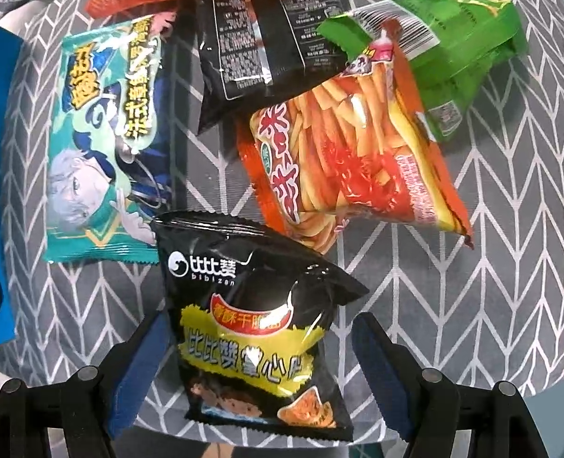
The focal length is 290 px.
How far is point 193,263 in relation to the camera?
0.101 meters

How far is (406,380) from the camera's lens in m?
0.067

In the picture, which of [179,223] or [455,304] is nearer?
[179,223]

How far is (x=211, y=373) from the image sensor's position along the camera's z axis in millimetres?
103

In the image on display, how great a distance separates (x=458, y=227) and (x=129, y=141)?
145 mm

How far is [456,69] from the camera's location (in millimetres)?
91

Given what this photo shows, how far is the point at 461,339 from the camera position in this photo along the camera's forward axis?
0.125 metres

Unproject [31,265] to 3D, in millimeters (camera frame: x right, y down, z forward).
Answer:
(-177, 24, 147)

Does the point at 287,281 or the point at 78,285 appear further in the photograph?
the point at 78,285

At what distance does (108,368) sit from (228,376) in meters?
0.049

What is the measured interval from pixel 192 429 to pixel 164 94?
190mm

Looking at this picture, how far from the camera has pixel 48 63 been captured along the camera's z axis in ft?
0.475

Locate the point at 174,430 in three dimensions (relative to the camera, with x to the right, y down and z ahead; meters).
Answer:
(-0.064, 0.125, 0.138)

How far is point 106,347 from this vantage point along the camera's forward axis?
14.1 centimetres

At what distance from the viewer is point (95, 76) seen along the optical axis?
0.124 meters

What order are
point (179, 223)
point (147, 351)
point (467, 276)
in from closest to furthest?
point (147, 351) < point (179, 223) < point (467, 276)

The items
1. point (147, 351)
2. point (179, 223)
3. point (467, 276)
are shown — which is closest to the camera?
point (147, 351)

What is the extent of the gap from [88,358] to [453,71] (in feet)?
0.829

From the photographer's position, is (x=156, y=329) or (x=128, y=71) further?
(x=128, y=71)

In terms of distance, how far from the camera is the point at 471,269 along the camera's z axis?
0.409 ft

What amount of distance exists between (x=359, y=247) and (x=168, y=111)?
116 millimetres

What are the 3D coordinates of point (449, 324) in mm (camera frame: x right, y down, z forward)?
(88, 48, 126)

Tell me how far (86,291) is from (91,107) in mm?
108
